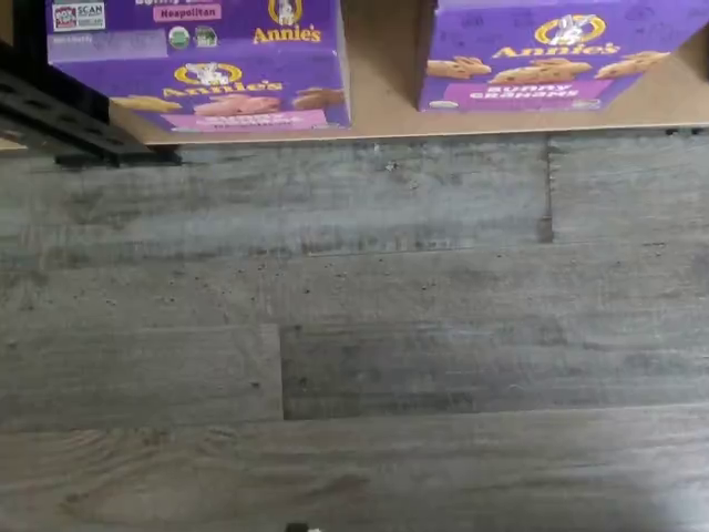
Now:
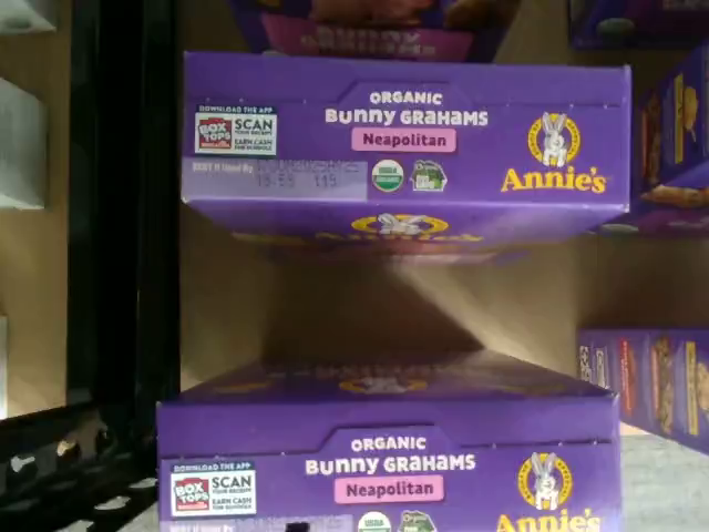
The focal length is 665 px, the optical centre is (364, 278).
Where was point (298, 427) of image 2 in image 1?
out of view
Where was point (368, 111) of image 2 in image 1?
out of view
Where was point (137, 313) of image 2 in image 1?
hidden
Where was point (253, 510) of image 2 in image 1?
[103, 26]
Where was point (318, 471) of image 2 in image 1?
[143, 2]
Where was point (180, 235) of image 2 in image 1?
out of view
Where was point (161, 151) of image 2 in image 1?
out of view
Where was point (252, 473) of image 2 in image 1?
[102, 4]
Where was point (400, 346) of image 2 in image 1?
hidden
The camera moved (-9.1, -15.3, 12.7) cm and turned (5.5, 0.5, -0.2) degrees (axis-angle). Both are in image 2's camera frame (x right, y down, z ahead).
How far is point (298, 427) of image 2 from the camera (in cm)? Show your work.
Same point in image 1: out of view, so can't triangulate
Depth by eye ≈ 19.6 cm
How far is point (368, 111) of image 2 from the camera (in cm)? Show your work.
Same point in image 1: out of view, so can't triangulate
Depth by eye ≈ 20.2 cm
